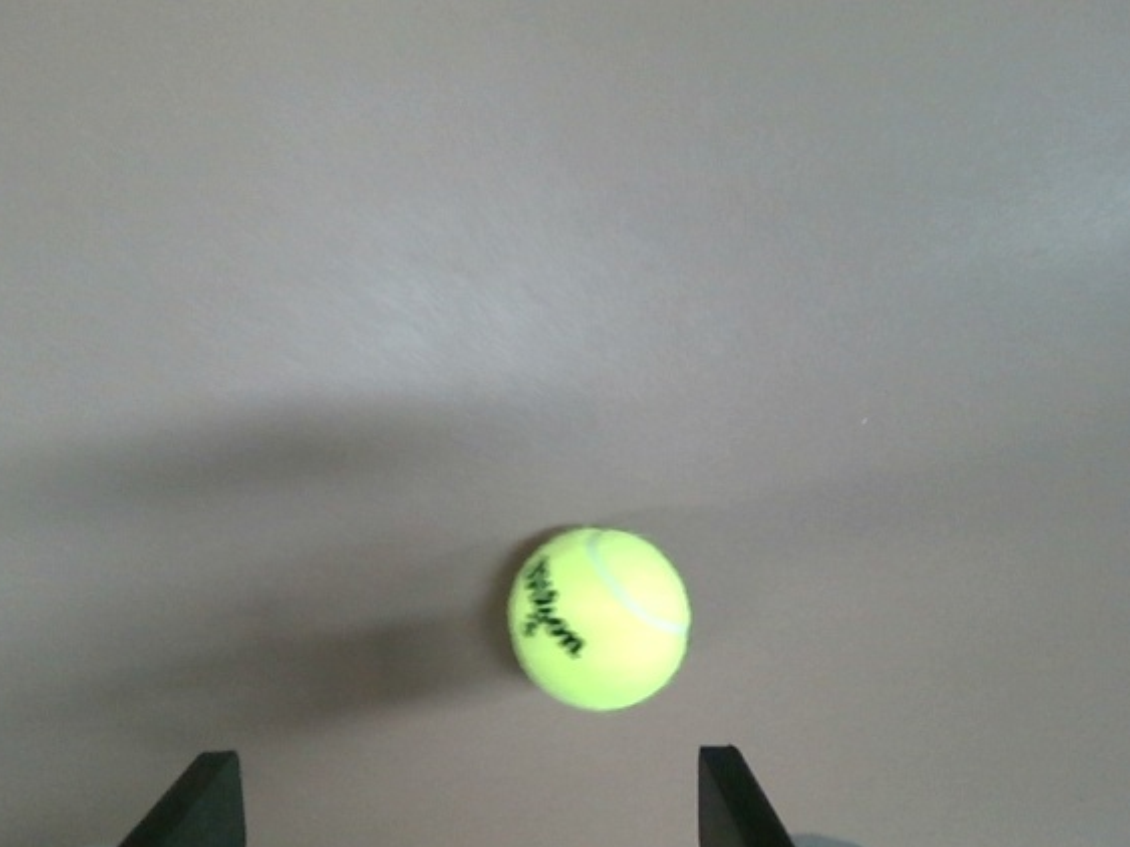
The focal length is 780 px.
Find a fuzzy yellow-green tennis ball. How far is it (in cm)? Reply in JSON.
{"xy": [601, 615], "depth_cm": 27.5}
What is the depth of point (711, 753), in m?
0.144
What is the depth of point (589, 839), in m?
0.346
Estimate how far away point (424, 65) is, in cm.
29.7
